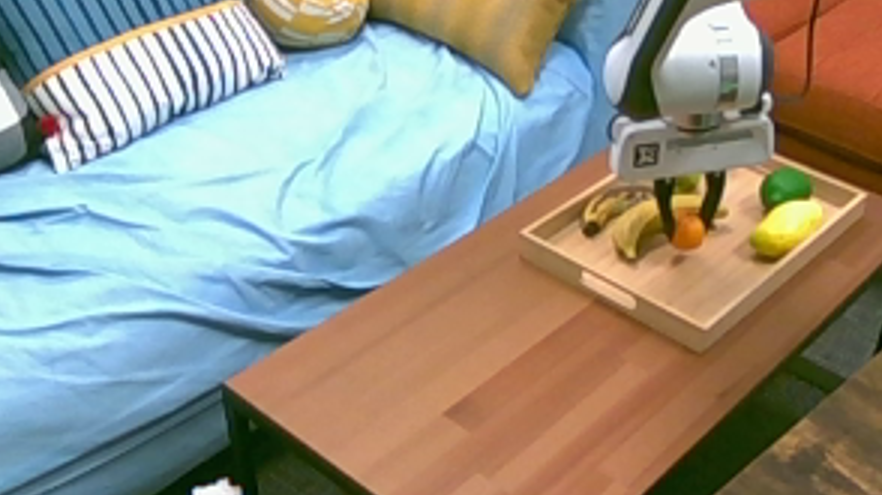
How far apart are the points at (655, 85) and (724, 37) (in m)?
0.098
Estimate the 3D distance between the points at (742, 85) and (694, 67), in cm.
5.8
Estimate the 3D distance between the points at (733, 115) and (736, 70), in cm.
14.8
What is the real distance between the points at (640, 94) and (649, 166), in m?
0.205
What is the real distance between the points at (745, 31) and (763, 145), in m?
0.218
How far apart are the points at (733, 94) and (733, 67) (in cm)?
3.0
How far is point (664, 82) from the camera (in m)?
1.245
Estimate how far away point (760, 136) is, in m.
1.445
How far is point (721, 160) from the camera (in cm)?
145.5
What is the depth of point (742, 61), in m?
1.261
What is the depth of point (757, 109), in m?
1.408
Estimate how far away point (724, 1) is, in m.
1.130
